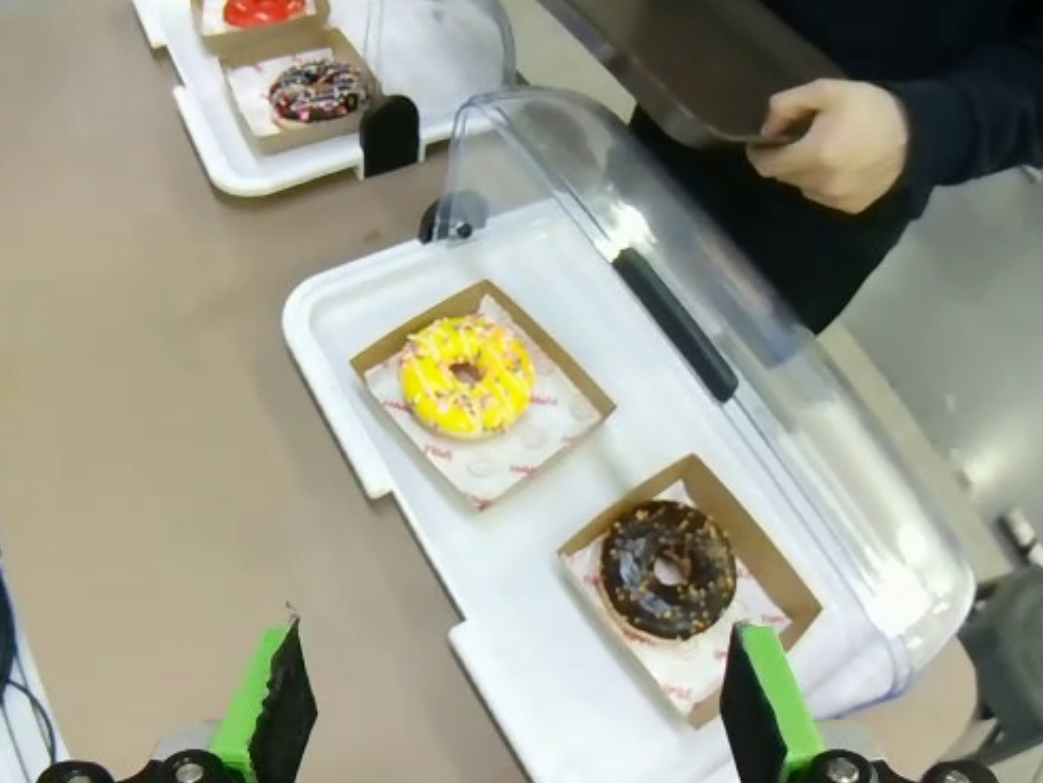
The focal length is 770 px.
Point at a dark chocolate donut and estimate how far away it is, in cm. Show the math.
Location: (661, 532)
Opposite edges: (668, 502), (668, 640)
Apparent span = 640 - 502 = 138 px
Real span ~ 8.9 cm
Depth = focal length * real span / apparent span = 770 * 8.9 / 138 = 49.7 cm
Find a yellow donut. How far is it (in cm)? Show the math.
Location: (468, 377)
Opposite edges: (400, 376), (534, 376)
Apparent span = 534 - 400 = 134 px
Real span ~ 9.2 cm
Depth = focal length * real span / apparent span = 770 * 9.2 / 134 = 52.9 cm
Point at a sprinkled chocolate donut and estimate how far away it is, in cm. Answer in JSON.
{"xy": [314, 92], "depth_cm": 63.4}
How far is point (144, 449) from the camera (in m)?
0.500
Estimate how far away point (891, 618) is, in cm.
32.1
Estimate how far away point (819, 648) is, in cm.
49.1
